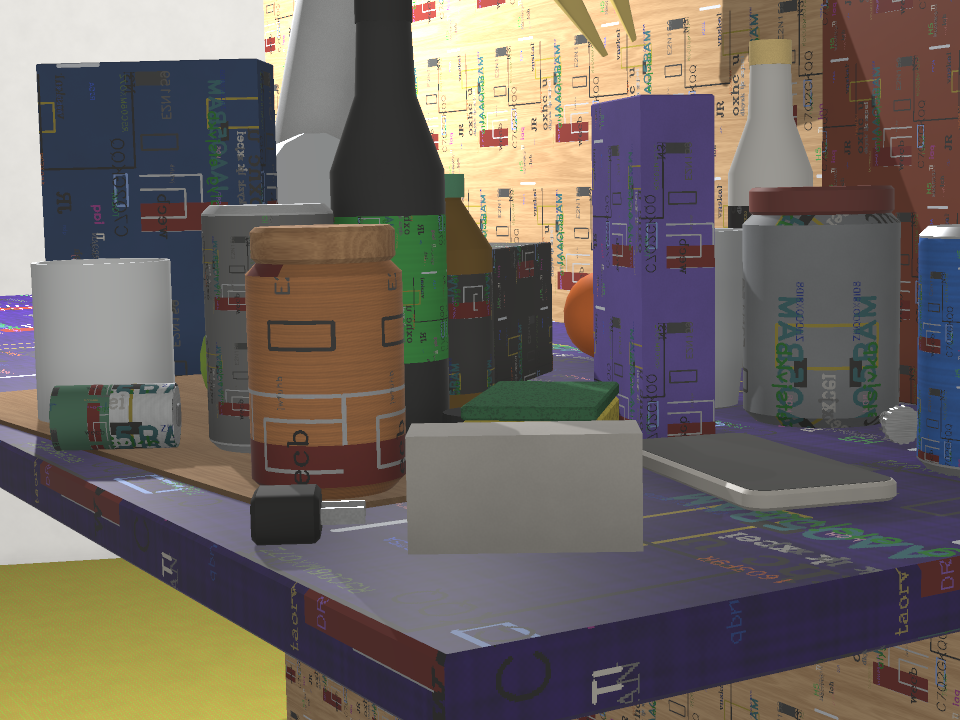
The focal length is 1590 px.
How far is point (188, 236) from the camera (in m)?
1.123
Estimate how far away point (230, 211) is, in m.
0.772
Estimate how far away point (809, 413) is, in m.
0.844
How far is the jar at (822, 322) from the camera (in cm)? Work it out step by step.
True span ~ 12.7 cm
Opposite edges: (822, 186), (822, 427)
Apparent span = 427 - 186 = 241 px
Distance from the camera = focal length * true span / apparent span = 1590 * 12.7 / 241 = 83.8 cm
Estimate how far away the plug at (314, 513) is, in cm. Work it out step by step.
True span ~ 4.3 cm
Opposite edges: (250, 515), (365, 512)
Apparent span = sqrt((365 - 250)**2 + (515 - 512)**2) = 115 px
Distance from the camera = focal length * true span / apparent span = 1590 * 4.3 / 115 = 59.5 cm
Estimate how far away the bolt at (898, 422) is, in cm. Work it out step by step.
True span ~ 1.9 cm
Opposite edges: (898, 406), (898, 443)
Apparent span = 443 - 406 = 37 px
Distance from the camera = focal length * true span / apparent span = 1590 * 1.9 / 37 = 81.6 cm
